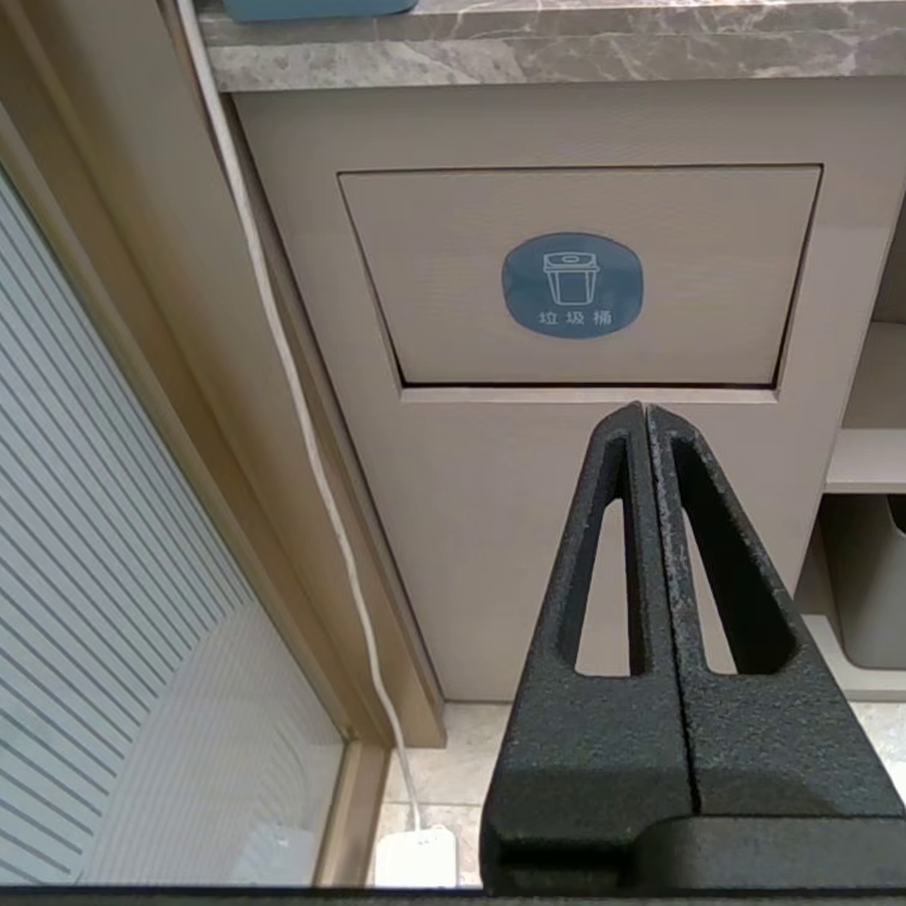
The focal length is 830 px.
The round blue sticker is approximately 98 millimetres in width.
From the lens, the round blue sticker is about 571 millimetres away.
